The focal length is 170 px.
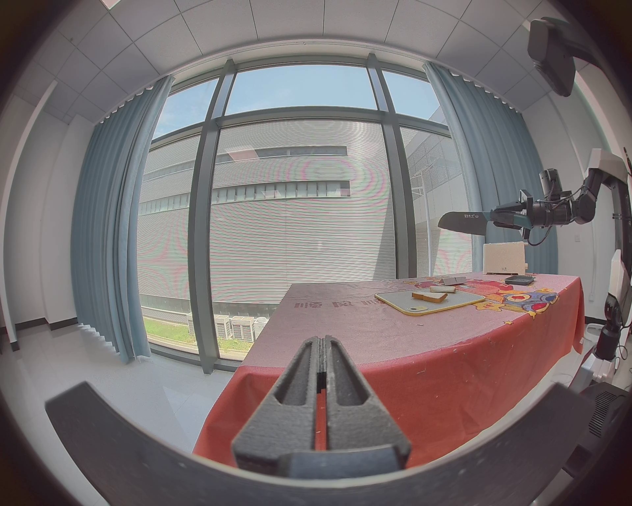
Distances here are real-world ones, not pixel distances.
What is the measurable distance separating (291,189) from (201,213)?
699 millimetres

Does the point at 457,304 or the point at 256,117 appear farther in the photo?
the point at 256,117

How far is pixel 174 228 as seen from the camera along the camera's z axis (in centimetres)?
117.2

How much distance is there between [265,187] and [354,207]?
0.689 m

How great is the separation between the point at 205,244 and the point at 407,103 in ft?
7.219

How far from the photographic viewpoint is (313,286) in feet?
2.248

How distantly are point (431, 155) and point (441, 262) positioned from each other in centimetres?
95.7

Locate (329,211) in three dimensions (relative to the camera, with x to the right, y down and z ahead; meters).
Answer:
(0.086, -0.291, 1.237)

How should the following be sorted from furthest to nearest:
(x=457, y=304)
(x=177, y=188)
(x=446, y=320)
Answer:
1. (x=177, y=188)
2. (x=457, y=304)
3. (x=446, y=320)

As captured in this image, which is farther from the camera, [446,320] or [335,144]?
[335,144]

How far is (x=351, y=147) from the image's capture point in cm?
124.3

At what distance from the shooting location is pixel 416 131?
1.240 m

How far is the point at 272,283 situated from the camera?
1.228 m

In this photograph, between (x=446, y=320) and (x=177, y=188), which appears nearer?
(x=446, y=320)

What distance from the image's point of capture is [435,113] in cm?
121.0

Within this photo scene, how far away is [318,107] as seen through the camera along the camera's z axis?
1168 millimetres

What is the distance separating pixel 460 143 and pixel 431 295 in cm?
147.9

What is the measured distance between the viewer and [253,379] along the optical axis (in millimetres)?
152

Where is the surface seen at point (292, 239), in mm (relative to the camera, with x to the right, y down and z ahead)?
(-182, -85, 1231)

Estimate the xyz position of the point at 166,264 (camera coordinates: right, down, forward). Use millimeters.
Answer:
(-1290, 115, 1173)

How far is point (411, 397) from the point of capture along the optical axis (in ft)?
0.469

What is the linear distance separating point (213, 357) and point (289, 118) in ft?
6.865

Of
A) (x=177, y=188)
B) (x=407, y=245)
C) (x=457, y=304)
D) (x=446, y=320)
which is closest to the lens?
(x=446, y=320)
